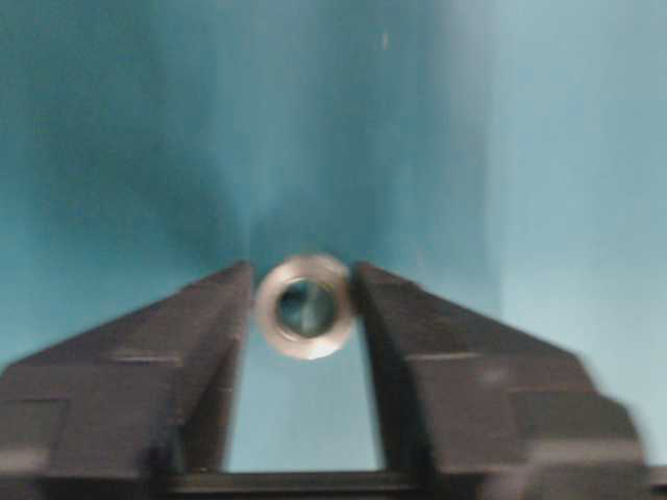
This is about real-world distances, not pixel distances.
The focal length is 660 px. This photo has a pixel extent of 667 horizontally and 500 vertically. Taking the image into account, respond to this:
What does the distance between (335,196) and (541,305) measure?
0.175 feet

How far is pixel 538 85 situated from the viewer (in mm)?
146

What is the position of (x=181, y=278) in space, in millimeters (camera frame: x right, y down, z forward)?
(-31, 8, 149)

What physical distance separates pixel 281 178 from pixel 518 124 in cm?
5.4

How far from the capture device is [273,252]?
0.151m

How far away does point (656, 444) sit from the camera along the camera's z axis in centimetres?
15.5

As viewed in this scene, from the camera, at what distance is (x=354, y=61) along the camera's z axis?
0.477 feet

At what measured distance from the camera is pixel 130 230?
14.7 cm

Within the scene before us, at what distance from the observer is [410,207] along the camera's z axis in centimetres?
14.8

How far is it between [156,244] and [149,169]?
0.055 feet

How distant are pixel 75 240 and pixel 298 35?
6.7 centimetres

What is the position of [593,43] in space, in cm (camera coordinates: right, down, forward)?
(6.0, -4.4, 14.5)

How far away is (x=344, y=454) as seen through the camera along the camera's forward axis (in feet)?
0.508

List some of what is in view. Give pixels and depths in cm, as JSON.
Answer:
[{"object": "washer", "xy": [303, 307], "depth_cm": 16.5}]

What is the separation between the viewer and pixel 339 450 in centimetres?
15.5
